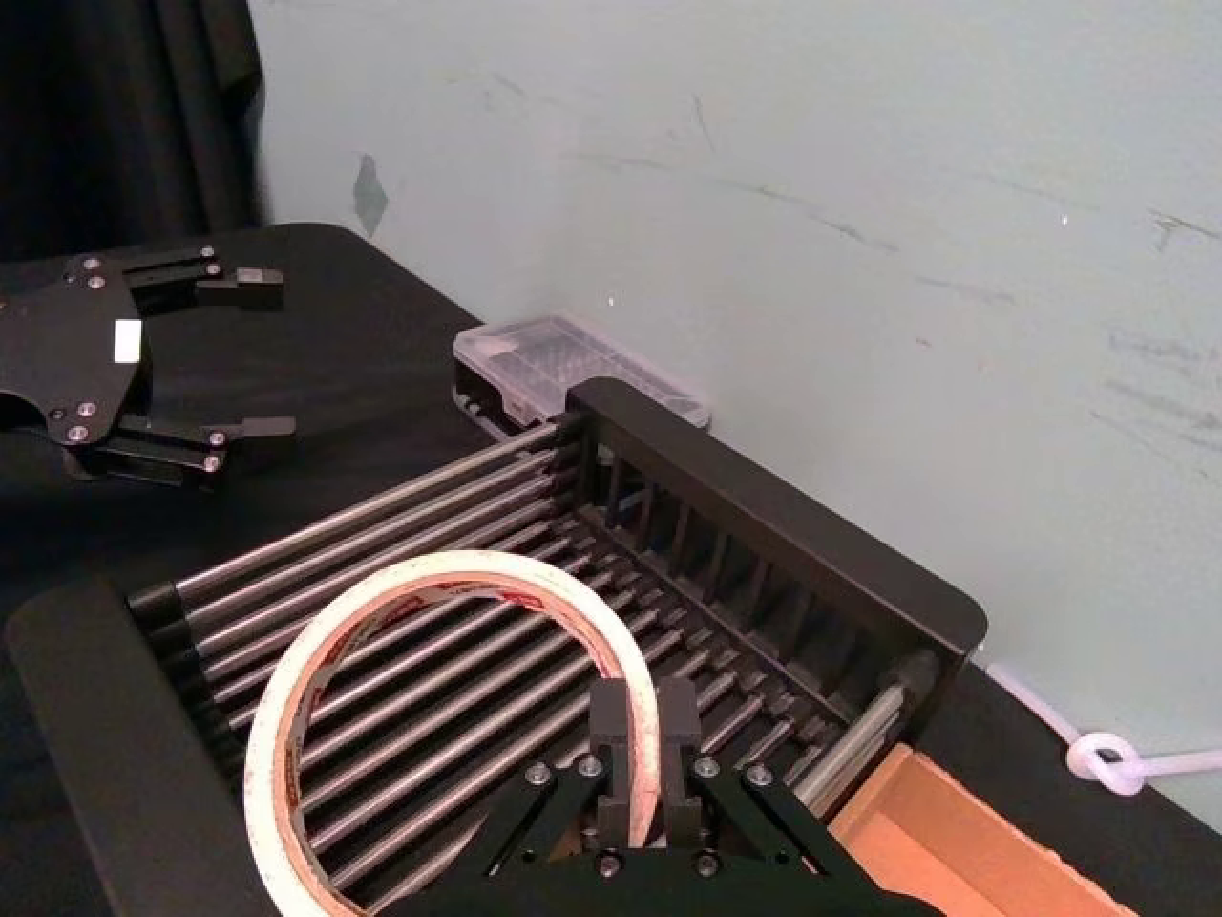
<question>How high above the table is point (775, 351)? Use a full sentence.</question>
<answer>Point (775, 351) is 10.1 cm above the table.</answer>
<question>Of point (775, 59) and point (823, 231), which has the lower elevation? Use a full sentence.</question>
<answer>The one that's lower is point (823, 231).</answer>
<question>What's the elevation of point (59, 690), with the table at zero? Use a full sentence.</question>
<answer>Relative to the table, the height of point (59, 690) is 8.6 cm.</answer>
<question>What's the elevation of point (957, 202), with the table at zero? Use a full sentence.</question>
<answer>Measured up from the table, point (957, 202) is at 20.0 cm.</answer>
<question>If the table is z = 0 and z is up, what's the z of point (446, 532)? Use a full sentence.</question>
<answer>Relative to the table, the height of point (446, 532) is 4.2 cm.</answer>
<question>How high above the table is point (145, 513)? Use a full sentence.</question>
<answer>Point (145, 513) is 0.0 cm above the table.</answer>
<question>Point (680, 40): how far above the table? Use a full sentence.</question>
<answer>Measured up from the table, point (680, 40) is at 23.4 cm.</answer>
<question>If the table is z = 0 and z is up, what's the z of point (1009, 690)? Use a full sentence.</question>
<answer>Relative to the table, the height of point (1009, 690) is 0.0 cm.</answer>
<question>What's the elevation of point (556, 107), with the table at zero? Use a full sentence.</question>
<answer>Measured up from the table, point (556, 107) is at 18.2 cm.</answer>
